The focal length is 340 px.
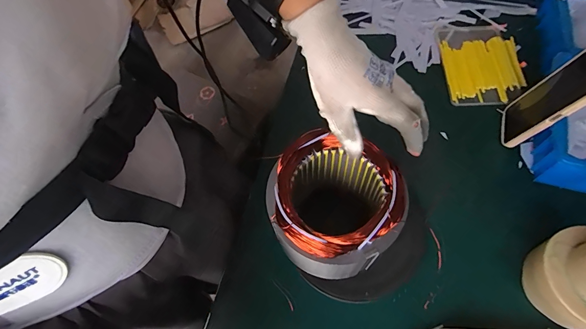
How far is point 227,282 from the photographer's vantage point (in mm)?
506

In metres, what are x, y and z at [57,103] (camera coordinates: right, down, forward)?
(-0.132, -0.034, 0.188)

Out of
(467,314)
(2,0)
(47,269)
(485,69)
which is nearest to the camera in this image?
(2,0)

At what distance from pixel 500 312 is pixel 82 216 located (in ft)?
1.595

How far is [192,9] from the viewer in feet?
6.572

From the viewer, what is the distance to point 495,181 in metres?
0.523

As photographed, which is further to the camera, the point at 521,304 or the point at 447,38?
the point at 447,38

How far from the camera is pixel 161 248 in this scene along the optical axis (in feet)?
1.180

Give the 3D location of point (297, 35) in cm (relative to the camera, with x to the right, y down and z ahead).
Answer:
(0.4, -11.8, 30.7)

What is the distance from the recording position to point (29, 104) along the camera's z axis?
17.5 cm

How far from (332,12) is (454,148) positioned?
0.373m

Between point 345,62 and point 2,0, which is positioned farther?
point 345,62

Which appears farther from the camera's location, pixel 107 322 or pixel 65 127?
pixel 107 322

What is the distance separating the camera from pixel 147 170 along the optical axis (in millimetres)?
317

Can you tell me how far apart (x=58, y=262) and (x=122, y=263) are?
5.7 cm

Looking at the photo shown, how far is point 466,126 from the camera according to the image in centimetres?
57.5

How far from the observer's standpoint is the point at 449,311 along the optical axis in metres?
0.439

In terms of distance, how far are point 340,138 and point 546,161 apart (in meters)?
0.357

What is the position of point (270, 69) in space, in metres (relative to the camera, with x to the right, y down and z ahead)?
(-0.114, -0.474, 1.679)

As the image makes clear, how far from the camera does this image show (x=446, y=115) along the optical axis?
58.5 centimetres

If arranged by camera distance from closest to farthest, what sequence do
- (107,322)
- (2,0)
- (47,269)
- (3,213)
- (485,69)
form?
1. (2,0)
2. (3,213)
3. (47,269)
4. (107,322)
5. (485,69)

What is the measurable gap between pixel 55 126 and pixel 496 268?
0.520 metres

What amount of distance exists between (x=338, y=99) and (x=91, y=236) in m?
0.243
